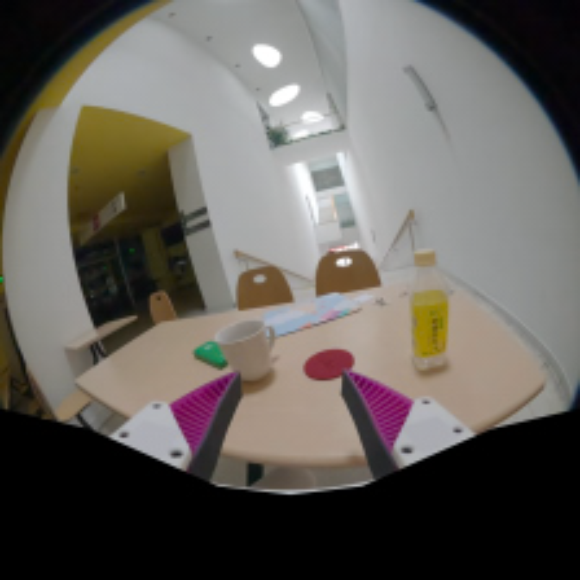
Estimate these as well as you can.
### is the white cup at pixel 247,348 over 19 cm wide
no

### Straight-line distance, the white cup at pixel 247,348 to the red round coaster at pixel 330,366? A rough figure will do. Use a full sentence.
The 3D distance between the white cup at pixel 247,348 and the red round coaster at pixel 330,366 comes to 14 cm.

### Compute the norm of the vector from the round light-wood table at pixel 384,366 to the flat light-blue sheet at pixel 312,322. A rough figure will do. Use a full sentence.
A string stretched from the round light-wood table at pixel 384,366 to the flat light-blue sheet at pixel 312,322 would measure 27 cm.

